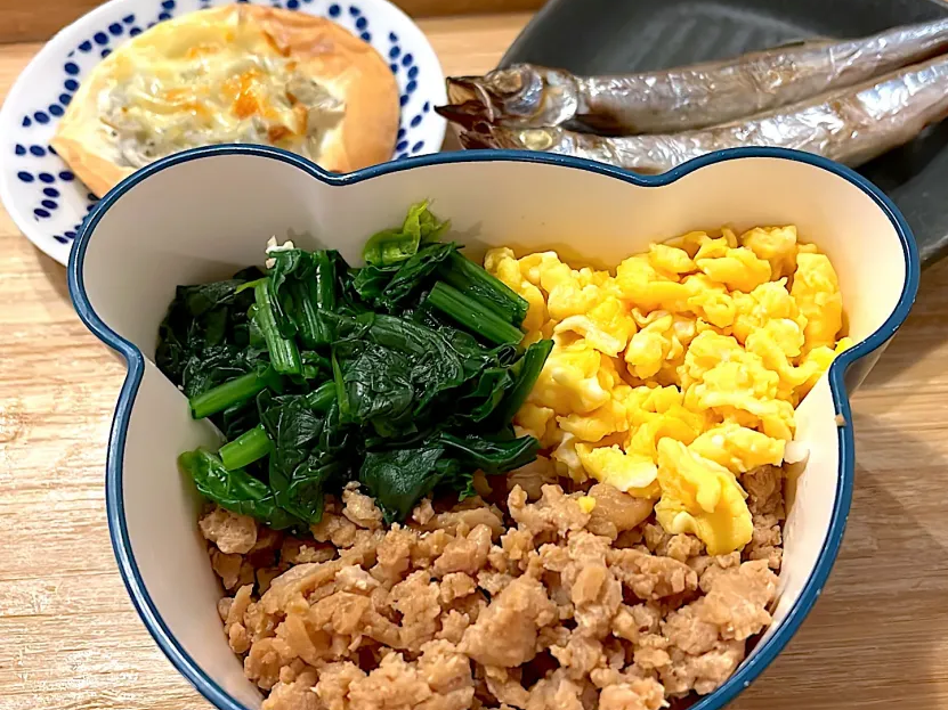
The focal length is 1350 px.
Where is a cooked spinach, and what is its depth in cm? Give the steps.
Location: (351, 374)
Opposite edges: (187, 394), (550, 347)
Size in the image = √((550 - 187)² + (394 - 347)²) = 366 px
True size ≈ 7.2 cm
Depth = focal length × true size / size in the image = 1350 × 7.2 / 366 = 26.6 cm
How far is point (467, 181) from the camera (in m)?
0.274
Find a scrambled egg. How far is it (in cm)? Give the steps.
Location: (680, 366)
Opposite edges: (519, 424), (841, 308)
Size in the image = √((841 - 519)² + (424 - 308)²) = 342 px
True size ≈ 6.8 cm
Depth = focal length × true size / size in the image = 1350 × 6.8 / 342 = 26.8 cm
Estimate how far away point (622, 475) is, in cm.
25.8
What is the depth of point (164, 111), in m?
0.343
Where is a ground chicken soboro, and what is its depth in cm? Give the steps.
Location: (492, 622)
Opposite edges: (227, 636), (770, 604)
Size in the image = √((770 - 227)² + (636 - 604)²) = 544 px
True size ≈ 9.8 cm
Depth = focal length × true size / size in the image = 1350 × 9.8 / 544 = 24.3 cm
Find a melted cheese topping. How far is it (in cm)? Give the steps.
Location: (211, 92)
Opposite edges: (102, 92), (341, 101)
Size in the image = √((341 - 102)² + (101 - 92)²) = 239 px
True size ≈ 6.1 cm
Depth = focal length × true size / size in the image = 1350 × 6.1 / 239 = 34.5 cm
